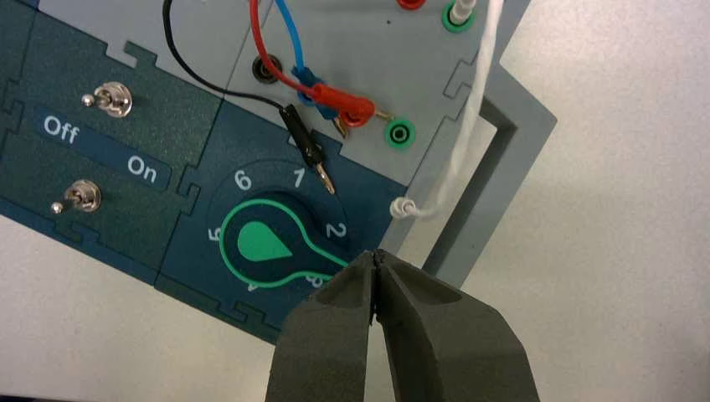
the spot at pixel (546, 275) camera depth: 26.6 centimetres.
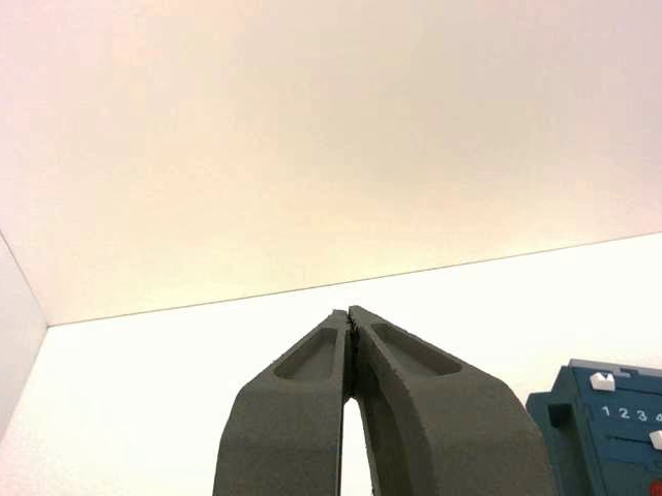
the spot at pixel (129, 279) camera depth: 52.6 centimetres.
